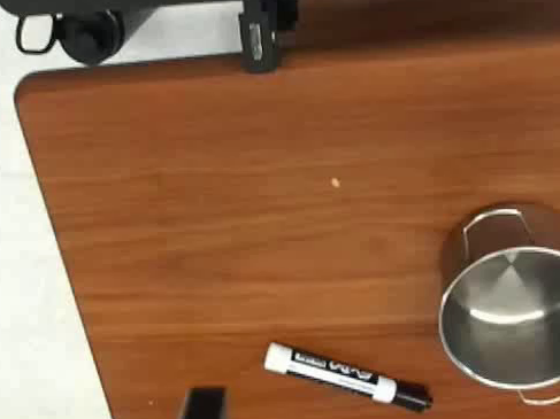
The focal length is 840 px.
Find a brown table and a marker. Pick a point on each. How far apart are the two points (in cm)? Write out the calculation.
Brown table: pixel (222, 235), depth ≈ 55.1 cm
Marker: pixel (347, 375), depth ≈ 59.0 cm
Gap across the image ≈ 12.6 cm
Depth gap = 59.0 − 55.1 = 3.9 cm
Straight-line distance = √(gap across the image² + depth gap²) = √(12.6² + 3.9²) = 13.2 cm
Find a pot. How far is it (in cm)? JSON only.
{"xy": [524, 319], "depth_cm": 55.4}
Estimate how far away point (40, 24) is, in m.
1.280
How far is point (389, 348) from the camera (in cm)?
59.2
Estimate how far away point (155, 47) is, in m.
1.185
